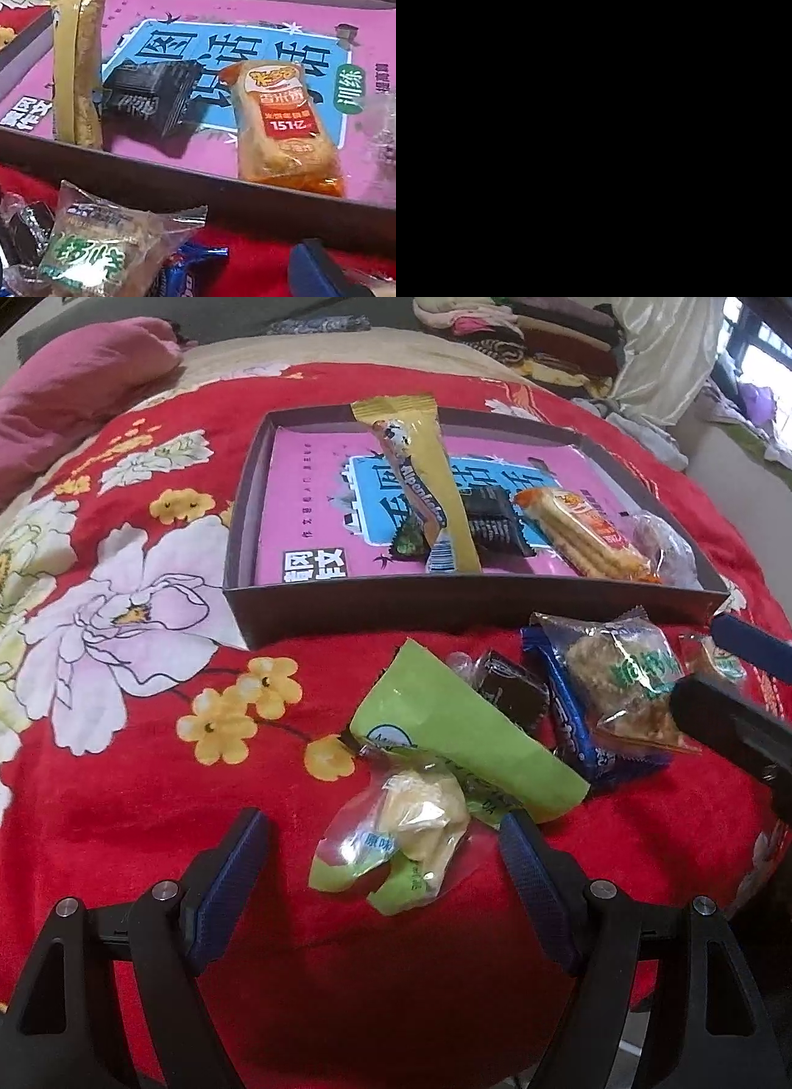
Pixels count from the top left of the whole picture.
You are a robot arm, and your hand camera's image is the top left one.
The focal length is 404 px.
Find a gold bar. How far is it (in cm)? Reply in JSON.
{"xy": [77, 69], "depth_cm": 20.5}
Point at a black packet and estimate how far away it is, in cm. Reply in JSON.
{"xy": [153, 88], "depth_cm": 21.6}
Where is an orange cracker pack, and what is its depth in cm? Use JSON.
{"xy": [284, 128], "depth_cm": 18.0}
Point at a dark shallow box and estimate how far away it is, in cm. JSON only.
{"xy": [218, 194], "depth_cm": 16.4}
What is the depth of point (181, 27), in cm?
31.4
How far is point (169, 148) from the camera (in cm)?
21.7
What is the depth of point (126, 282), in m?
0.126
